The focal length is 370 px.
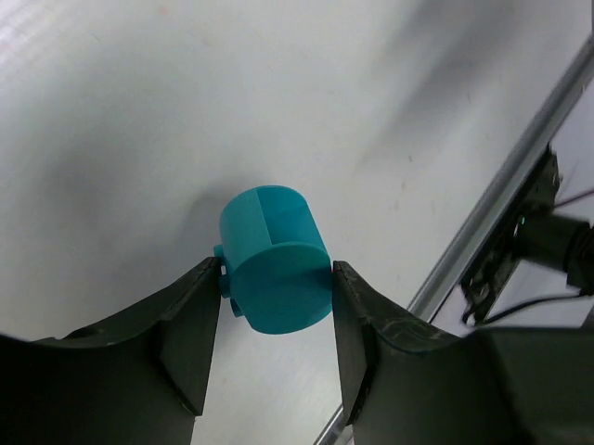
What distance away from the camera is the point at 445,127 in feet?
0.967

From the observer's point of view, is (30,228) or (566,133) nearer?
(30,228)

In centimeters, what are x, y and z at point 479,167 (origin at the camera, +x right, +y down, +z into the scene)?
(18.0, -5.6, 34.4)

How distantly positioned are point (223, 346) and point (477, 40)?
0.298m

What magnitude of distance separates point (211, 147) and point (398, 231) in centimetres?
17.7

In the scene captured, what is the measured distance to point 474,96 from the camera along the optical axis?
306mm

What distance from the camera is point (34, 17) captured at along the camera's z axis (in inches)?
5.04

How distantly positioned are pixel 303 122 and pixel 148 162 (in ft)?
0.296

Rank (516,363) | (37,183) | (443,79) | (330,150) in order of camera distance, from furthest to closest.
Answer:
1. (443,79)
2. (330,150)
3. (37,183)
4. (516,363)

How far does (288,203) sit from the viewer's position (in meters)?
0.140

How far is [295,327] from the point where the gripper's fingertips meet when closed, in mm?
26

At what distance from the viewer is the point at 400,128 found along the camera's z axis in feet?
0.858

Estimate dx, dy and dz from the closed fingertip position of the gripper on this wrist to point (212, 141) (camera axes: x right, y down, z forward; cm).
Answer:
(-3.3, -5.9, 3.1)

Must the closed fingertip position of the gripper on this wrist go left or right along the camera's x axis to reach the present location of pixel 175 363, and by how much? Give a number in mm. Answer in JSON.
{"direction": "left", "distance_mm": 23}

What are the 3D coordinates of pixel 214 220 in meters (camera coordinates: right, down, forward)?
(-0.040, -0.003, 0.194)

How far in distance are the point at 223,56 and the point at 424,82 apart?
0.525ft

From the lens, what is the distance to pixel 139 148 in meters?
0.161

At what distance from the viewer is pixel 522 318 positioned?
53.2 centimetres

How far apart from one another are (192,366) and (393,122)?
0.701 ft

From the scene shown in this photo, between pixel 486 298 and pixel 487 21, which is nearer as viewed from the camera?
pixel 487 21

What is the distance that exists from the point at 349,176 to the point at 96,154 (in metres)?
0.152

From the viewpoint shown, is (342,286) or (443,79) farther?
(443,79)

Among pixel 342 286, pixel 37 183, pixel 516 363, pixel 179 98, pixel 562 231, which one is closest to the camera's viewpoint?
pixel 516 363

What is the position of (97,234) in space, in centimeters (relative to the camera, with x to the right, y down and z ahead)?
(-8.5, 0.4, 16.1)

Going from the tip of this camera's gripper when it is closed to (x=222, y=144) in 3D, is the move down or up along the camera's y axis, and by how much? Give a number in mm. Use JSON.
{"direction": "up", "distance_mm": 58}

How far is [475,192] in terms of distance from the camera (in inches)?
13.94

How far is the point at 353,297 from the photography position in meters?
0.101
